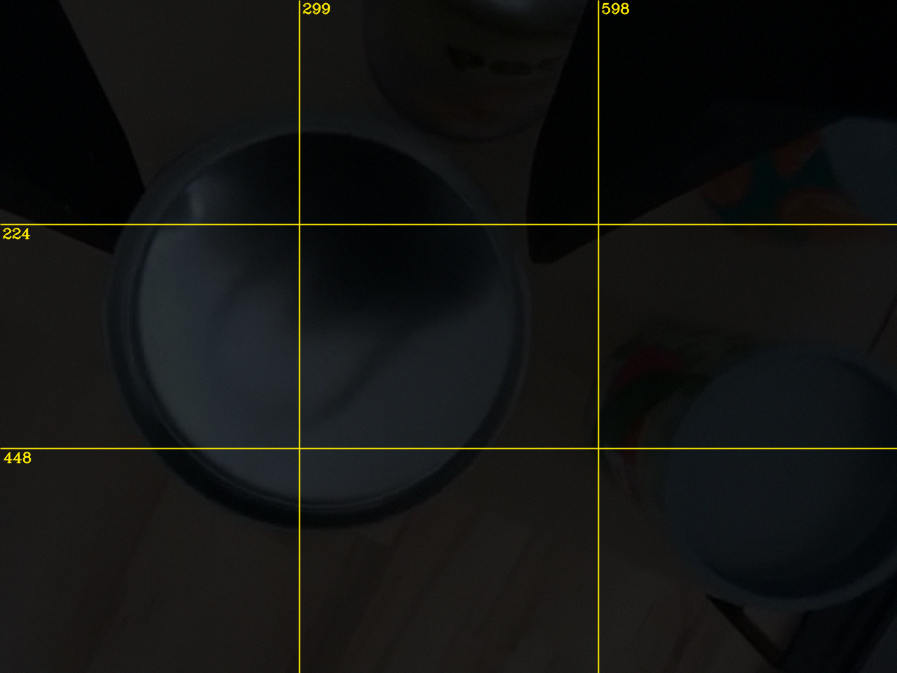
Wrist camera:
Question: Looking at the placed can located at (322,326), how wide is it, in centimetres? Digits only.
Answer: 6

